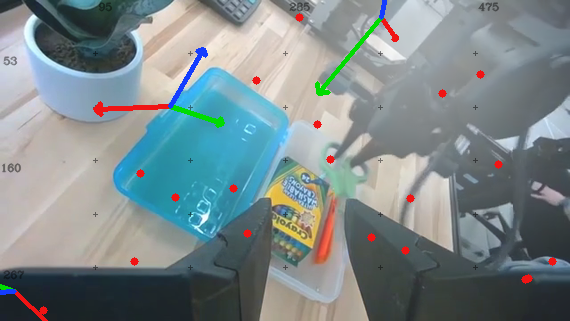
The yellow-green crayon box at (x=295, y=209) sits 23 cm from the gripper's fingertips.
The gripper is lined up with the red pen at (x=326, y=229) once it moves 4 cm to the right and 16 cm down.
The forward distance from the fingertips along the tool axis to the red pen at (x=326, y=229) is 23 cm.
